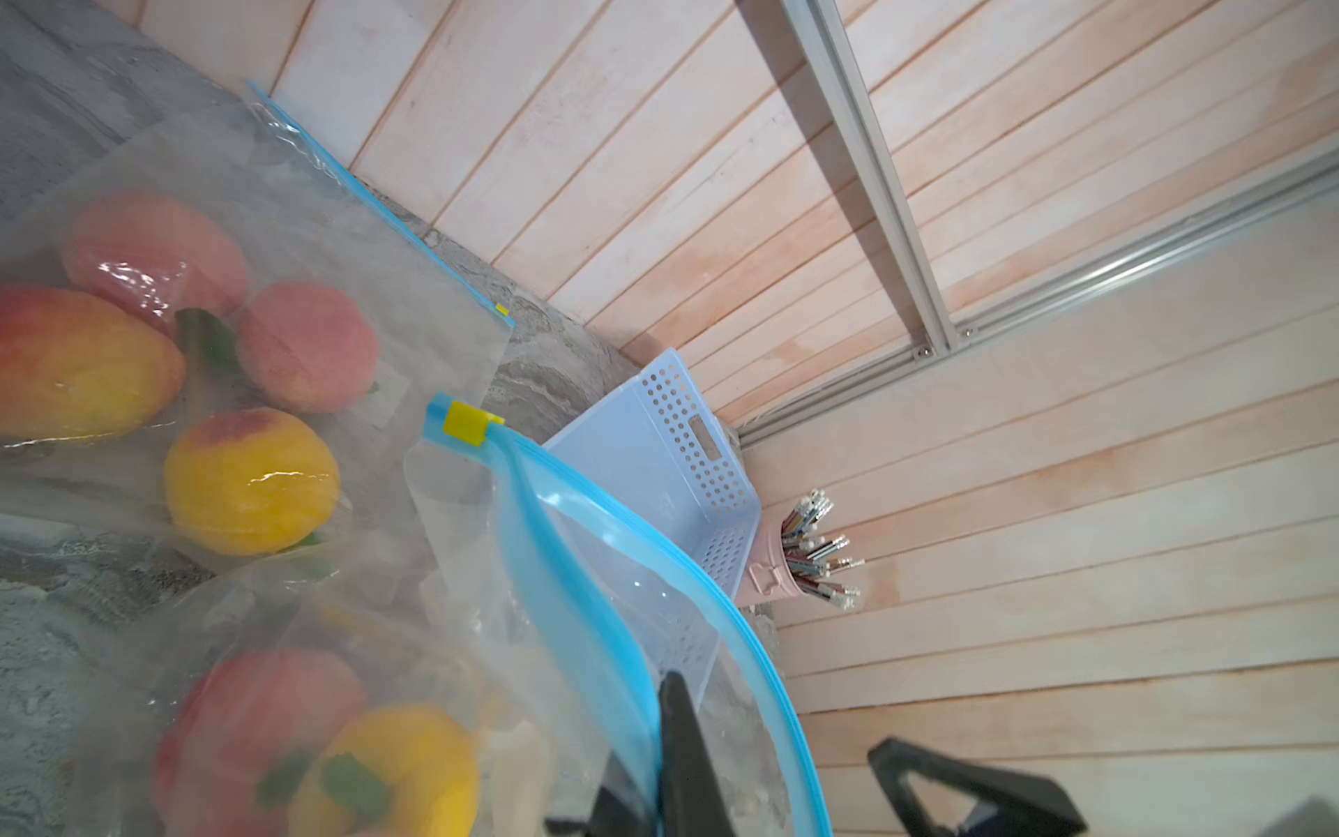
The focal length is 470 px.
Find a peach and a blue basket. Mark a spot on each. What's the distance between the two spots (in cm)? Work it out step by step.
Peach: at (248, 469), depth ≈ 23.2 cm
Blue basket: at (648, 446), depth ≈ 61.7 cm
Difference in the image plane ≈ 19.1 cm
Depth difference = 61.7 - 23.2 = 38.5 cm
Total distance = sqrt(difference in the image plane^2 + depth difference^2) = sqrt(19.1^2 + 38.5^2) = 43.0 cm
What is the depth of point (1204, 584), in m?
0.506
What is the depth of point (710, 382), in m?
0.751
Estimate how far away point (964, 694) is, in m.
0.597
